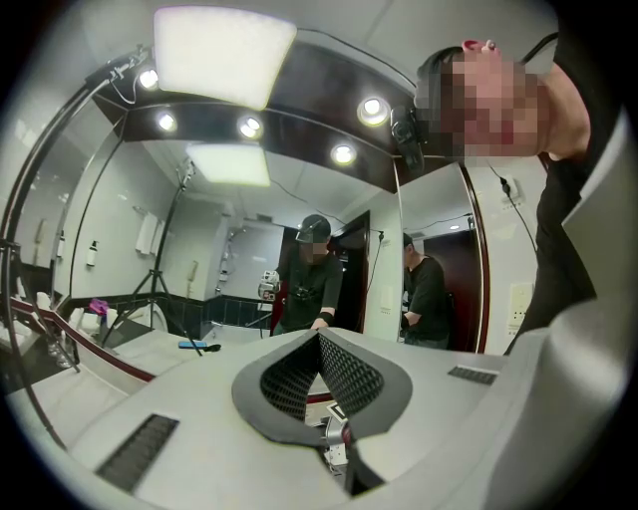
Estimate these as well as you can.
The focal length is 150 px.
Between the spot at x=380, y=300 and the spot at x=378, y=140, the one lying at greater depth is the spot at x=380, y=300.
The range from the camera to the spot at x=227, y=197 is 5 feet.
The camera is separated from the spot at x=356, y=276 by 5 feet.
As far as I can tell, the spot at x=246, y=310 is 7 feet from the camera.
The 3D distance between the spot at x=246, y=310 and the spot at x=227, y=197 comes to 6 feet.
